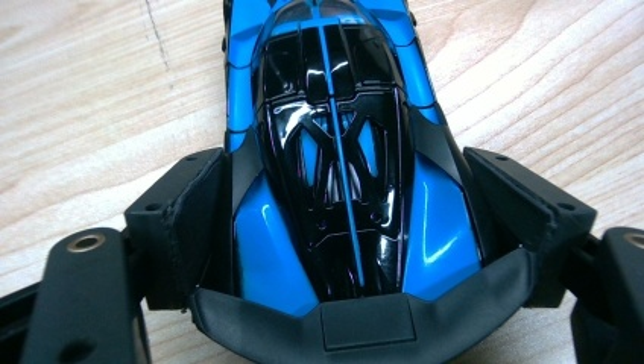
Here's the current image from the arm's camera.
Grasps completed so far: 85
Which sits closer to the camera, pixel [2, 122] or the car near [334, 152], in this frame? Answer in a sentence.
Between pixel [2, 122] and the car near [334, 152], the lens is nearest to the car near [334, 152].
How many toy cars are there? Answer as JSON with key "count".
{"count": 1}
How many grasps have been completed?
85 grasps
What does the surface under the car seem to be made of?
It seems to be made of light wood or a wood-look laminate.
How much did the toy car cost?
Can't tell from the photo.
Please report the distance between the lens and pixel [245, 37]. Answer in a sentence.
The z-distance from the camera to pixel [245, 37] is 10.4 centimeters.
